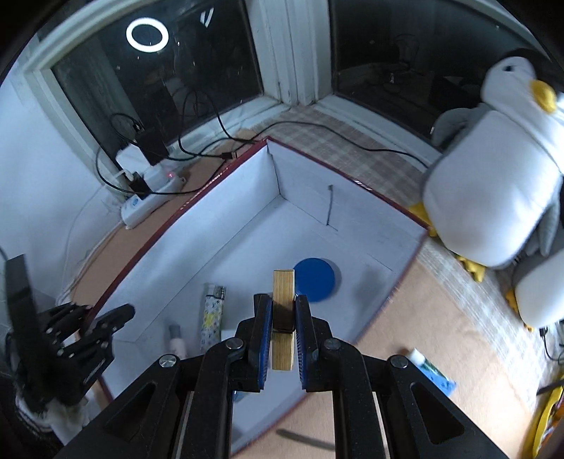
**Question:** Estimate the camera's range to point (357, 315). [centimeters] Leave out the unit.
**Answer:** 22.1

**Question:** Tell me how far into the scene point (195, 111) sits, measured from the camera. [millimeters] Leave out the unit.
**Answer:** 351

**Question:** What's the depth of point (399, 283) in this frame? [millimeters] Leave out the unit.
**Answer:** 134

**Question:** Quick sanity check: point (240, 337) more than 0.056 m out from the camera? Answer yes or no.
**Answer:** yes

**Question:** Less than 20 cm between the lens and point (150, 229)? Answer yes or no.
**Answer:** no

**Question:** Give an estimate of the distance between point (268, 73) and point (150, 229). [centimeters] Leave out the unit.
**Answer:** 39.3

